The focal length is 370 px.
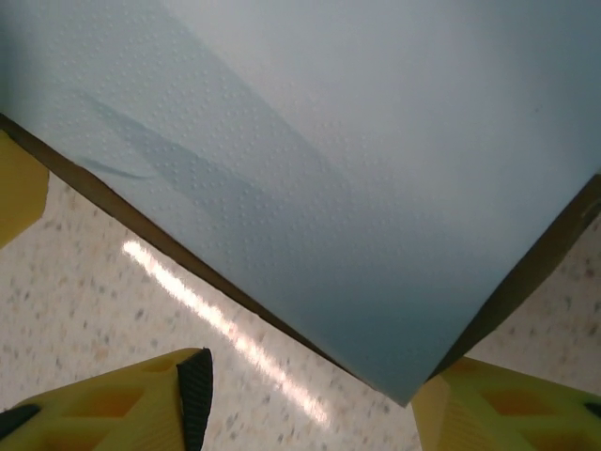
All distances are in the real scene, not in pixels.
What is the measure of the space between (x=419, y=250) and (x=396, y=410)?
3.83 inches

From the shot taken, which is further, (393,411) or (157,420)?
(393,411)

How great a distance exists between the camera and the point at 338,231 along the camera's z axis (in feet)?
0.221

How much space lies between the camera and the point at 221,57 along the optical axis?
0.067 meters

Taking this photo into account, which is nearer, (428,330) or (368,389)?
(428,330)

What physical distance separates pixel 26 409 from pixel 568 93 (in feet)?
0.352

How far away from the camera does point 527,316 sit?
0.129 metres

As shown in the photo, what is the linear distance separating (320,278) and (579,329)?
0.377 feet

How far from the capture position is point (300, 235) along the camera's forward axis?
0.068m

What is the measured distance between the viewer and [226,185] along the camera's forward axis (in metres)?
0.068

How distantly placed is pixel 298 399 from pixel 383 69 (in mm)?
121

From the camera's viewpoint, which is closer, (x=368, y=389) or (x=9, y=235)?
(x=9, y=235)

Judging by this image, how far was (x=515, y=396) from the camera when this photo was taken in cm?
6.9

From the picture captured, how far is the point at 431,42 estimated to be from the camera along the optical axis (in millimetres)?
64

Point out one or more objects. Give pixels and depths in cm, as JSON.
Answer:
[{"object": "napkin", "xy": [376, 141], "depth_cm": 6.6}]

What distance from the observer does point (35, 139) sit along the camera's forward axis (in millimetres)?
72

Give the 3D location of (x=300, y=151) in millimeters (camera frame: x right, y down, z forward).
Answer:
(0, -14, 67)

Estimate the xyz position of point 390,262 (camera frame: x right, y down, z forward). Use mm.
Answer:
(16, 6, 67)
